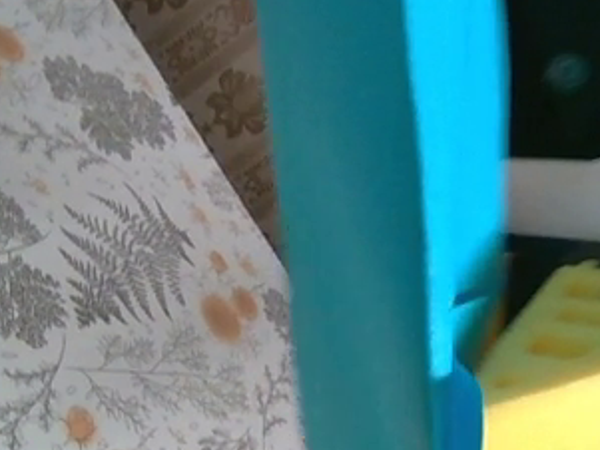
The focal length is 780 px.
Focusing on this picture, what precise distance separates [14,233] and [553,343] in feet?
1.346

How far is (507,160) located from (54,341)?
1.118ft

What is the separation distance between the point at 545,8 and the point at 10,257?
37.4cm

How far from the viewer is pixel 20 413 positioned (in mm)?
412

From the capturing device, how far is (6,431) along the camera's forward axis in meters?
0.400

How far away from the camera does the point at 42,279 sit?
477 millimetres

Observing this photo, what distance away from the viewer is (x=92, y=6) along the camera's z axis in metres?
0.698

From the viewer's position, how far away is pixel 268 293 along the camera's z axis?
676mm

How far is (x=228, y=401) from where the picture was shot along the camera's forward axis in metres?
0.550

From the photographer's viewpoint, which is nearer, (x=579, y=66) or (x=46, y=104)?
(x=579, y=66)

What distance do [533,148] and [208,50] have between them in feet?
2.109

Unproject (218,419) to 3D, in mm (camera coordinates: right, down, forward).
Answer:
(-54, 132, 531)

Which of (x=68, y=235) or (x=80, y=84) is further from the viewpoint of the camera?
(x=80, y=84)

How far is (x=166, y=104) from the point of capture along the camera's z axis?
2.332ft

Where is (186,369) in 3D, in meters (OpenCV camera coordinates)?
(-0.074, 0.097, 0.532)

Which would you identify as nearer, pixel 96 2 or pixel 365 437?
pixel 365 437

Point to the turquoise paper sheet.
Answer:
[377,98]

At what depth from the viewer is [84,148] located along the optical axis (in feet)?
1.903
